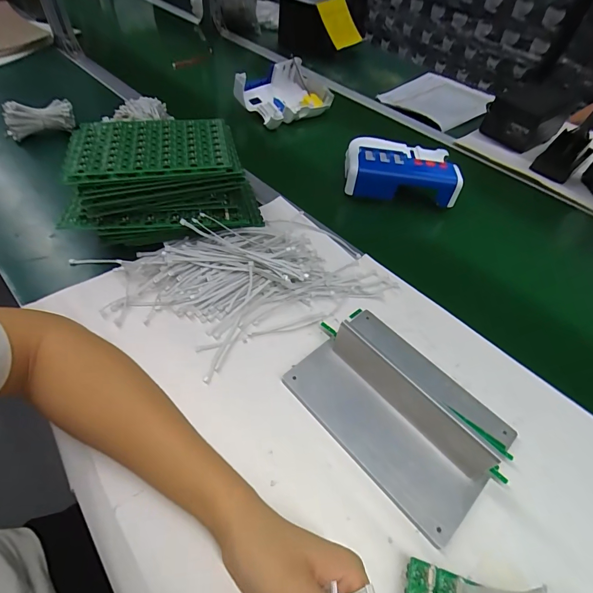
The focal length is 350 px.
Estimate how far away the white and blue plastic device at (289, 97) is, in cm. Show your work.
Opposite edges: (241, 105), (321, 83)
True span ~ 19.0 cm
Span in pixels = sqrt((321 - 241)**2 + (105 - 83)**2) = 83 px
Distance from the camera = focal length * true span / span in pixels = 350 * 19.0 / 83 = 80.1 cm
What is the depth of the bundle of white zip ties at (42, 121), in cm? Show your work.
Opposite edges: (5, 123), (72, 109)
True span ~ 13.0 cm
Span in pixels = sqrt((72 - 5)**2 + (123 - 109)**2) = 68 px
Distance from the camera = focal length * true span / span in pixels = 350 * 13.0 / 68 = 66.9 cm
